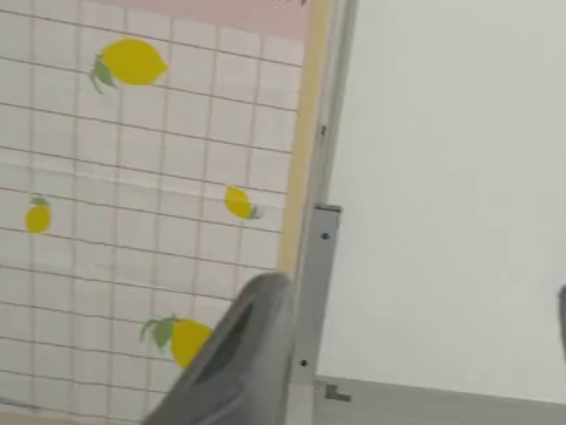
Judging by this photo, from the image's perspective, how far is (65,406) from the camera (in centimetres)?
93.9

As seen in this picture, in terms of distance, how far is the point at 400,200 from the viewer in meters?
0.989

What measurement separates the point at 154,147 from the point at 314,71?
0.205m

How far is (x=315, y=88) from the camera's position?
2.556ft

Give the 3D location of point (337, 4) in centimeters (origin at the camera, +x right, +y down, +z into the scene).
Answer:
(6.7, -24.3, 79.8)

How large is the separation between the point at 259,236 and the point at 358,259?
0.241 metres

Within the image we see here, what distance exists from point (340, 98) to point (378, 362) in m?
0.428

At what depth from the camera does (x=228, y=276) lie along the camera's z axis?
856mm

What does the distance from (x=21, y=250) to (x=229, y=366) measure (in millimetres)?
840

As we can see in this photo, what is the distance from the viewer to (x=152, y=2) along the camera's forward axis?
2.529 ft

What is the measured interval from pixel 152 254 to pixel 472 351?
0.526 metres

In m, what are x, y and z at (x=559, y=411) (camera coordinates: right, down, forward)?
(0.471, 0.340, 1.083)

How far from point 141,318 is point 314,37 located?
1.341 feet

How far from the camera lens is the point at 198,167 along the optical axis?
2.693 ft

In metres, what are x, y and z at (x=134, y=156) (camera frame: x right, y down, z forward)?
(-0.165, -0.064, 0.825)

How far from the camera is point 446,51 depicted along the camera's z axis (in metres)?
0.917

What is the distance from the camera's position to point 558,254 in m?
0.987

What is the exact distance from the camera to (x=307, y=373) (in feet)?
3.498
